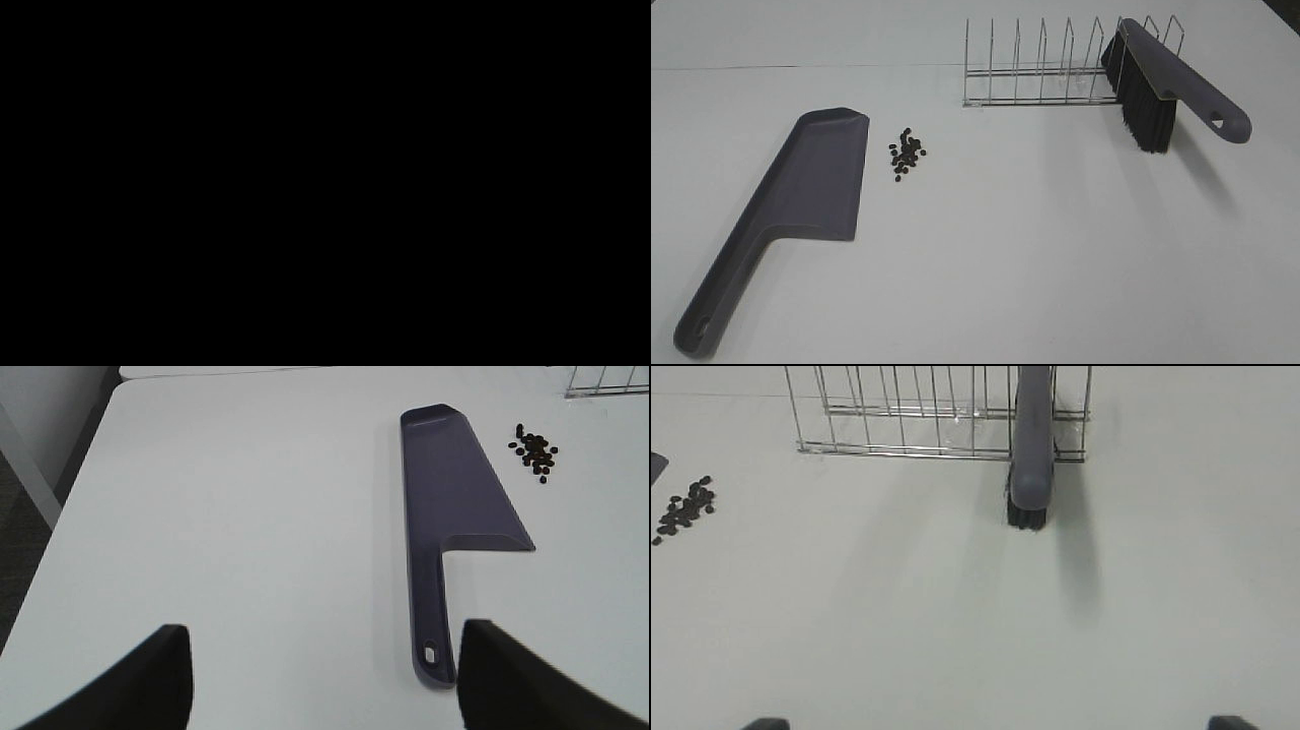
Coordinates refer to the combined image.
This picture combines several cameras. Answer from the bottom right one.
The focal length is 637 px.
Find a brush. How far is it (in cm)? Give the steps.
Pixel: (1032, 426)
Edge pixels: (1013, 431), (1053, 435)
Apparent size = √((1053 - 1013)² + (435 - 431)²) = 40 px
Actual size ≈ 3.1 cm
Distance = focal length × actual size / apparent size = 637 × 3.1 / 40 = 49.4 cm
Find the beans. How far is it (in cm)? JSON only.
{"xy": [687, 508], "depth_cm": 59.7}
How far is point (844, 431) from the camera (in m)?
0.698
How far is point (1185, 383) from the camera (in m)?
0.759
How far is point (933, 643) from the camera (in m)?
0.475
